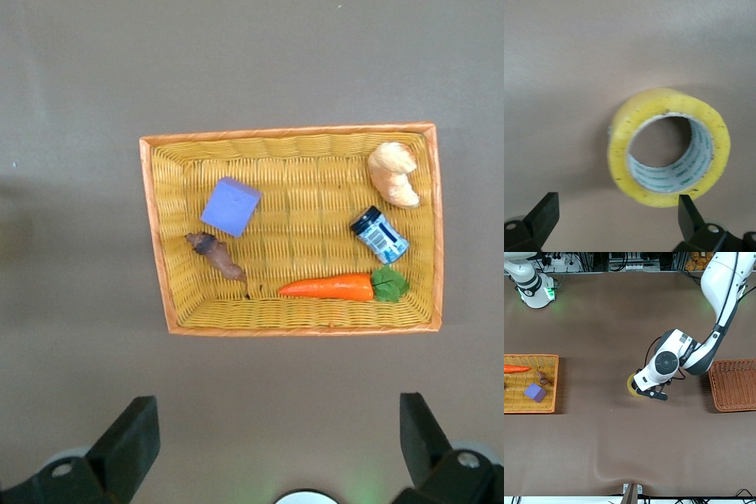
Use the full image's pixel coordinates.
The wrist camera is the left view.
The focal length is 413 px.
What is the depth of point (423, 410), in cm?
13.2
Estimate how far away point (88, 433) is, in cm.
70.4
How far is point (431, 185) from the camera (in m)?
0.542
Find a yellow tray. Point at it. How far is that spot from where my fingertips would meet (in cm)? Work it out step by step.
Where the fingertips would meet: at (280, 400), depth ≈ 16.4 cm
Yellow tray: at (289, 132), depth ≈ 52.9 cm
Ahead = object depth − fingertip depth = 52.9 − 16.4 = 36.5 cm
Right of the fingertips ≈ -1.2 cm
Down from the fingertips ≈ -21.2 cm
Total distance = √(ahead² + right² + down²) = √(36.5² + (-1.2)² + (-21.2)²) = 42.2 cm
